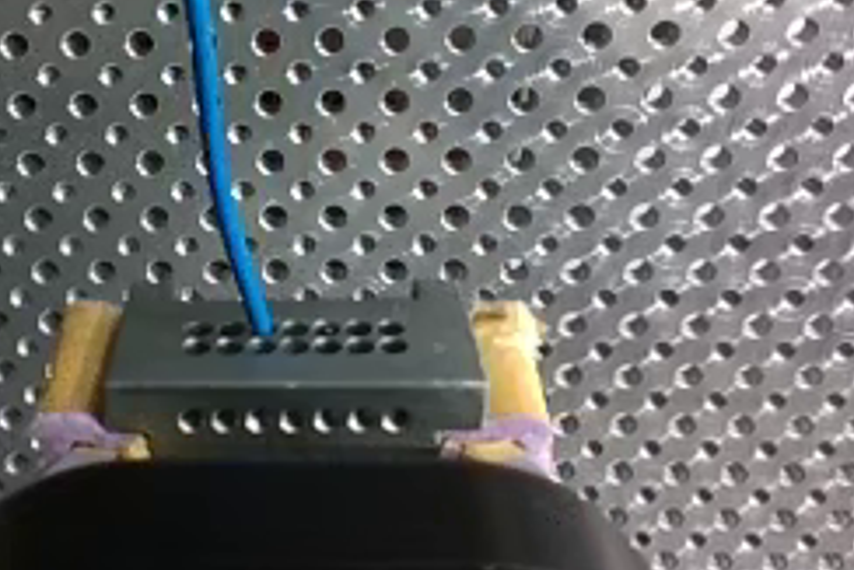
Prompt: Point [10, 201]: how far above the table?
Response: 0 millimetres

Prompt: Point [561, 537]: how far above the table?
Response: 253 millimetres

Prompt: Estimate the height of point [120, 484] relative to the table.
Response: 251 millimetres

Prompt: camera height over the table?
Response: 315 millimetres

